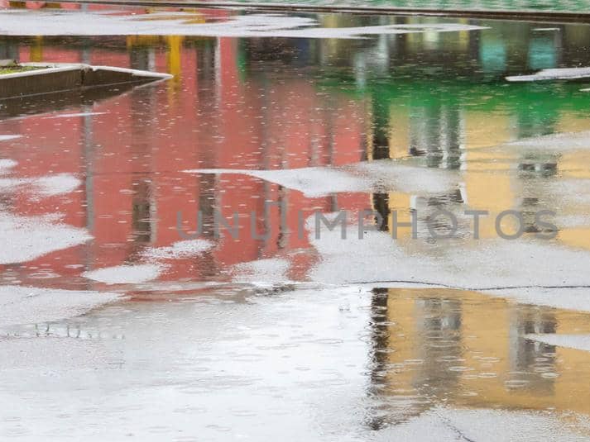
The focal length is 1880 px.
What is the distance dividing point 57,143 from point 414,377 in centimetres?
801

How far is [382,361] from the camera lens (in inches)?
275

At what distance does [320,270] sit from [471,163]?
4.33m

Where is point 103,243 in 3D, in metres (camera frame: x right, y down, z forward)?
(-0.99, 0.12, 9.75)

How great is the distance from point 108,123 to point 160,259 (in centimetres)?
664

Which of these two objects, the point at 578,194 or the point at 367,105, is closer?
the point at 578,194

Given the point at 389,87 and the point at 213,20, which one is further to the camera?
the point at 213,20

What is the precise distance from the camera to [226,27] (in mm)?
31282

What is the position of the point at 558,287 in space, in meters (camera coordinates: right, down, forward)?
(1.19, 0.30, 8.42)

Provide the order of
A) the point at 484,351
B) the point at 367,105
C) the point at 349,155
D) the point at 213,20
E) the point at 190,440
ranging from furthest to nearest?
the point at 213,20
the point at 367,105
the point at 349,155
the point at 484,351
the point at 190,440

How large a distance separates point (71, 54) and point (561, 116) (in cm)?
1019

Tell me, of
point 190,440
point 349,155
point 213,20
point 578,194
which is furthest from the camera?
point 213,20

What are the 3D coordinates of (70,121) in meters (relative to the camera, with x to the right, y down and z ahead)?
(-1.89, -0.84, 15.92)

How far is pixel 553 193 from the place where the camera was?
11.5 meters

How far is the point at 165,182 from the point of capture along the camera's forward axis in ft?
39.5

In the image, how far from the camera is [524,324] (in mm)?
7627

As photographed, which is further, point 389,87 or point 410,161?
point 389,87

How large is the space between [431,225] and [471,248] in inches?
30.4

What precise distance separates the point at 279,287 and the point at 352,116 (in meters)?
8.04

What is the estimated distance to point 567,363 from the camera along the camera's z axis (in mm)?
6894

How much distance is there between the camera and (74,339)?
7.40 metres

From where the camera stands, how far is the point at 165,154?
13543mm

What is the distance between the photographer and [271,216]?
10.6 meters
